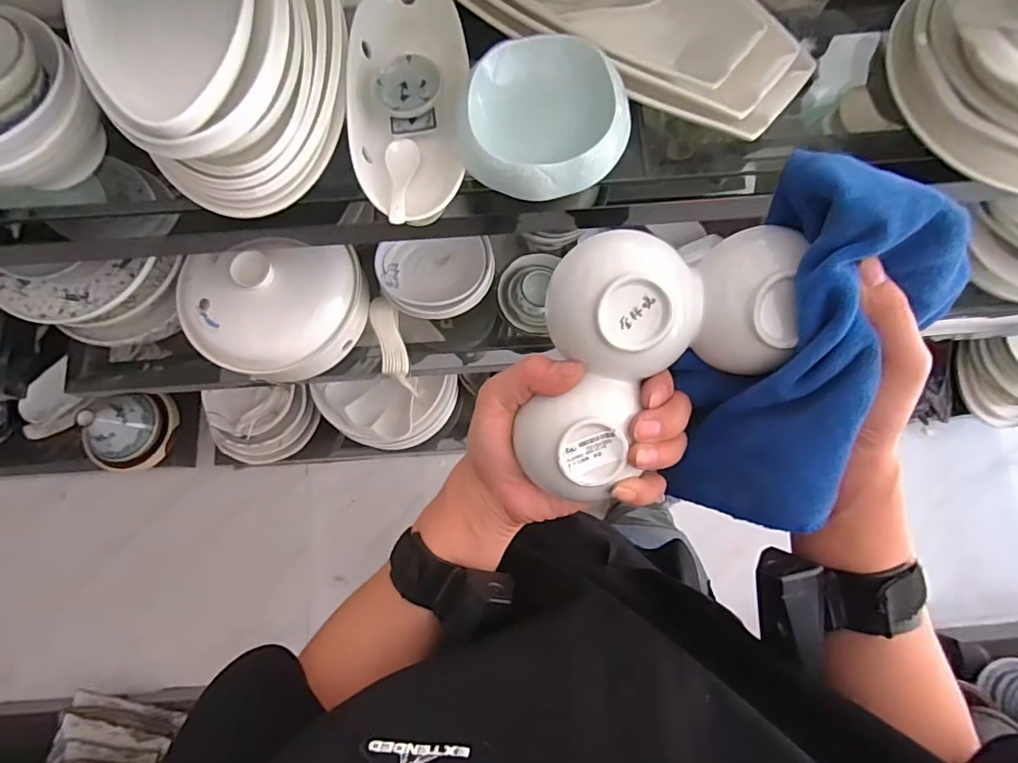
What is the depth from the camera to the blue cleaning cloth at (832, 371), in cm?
27.7
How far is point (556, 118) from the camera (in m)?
0.528
